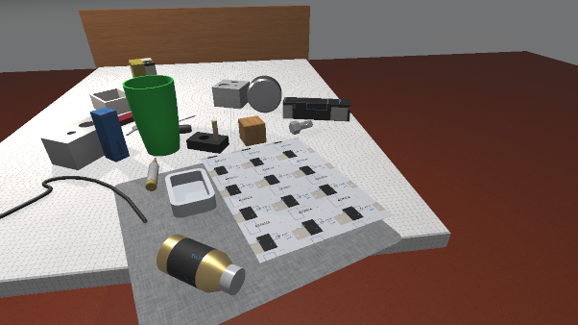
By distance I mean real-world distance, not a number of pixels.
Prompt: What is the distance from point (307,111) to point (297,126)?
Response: 88 mm.

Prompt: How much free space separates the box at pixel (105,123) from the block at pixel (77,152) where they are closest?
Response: 10 mm.

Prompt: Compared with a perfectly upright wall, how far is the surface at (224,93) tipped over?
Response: 1°.

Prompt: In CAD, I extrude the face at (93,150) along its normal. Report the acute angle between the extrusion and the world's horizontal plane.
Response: 0°.

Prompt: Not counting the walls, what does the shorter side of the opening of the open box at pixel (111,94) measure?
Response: 65 mm.

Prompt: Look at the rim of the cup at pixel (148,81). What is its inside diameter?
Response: 81 mm.

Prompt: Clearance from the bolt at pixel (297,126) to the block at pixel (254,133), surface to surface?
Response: 64 mm.

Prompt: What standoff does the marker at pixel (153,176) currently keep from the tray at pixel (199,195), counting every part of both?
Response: 16 mm.

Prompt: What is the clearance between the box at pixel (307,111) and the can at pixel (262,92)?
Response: 8 mm.

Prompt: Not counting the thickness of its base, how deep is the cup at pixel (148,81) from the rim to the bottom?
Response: 132 mm.

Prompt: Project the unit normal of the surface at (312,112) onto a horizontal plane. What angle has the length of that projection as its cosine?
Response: 0°.

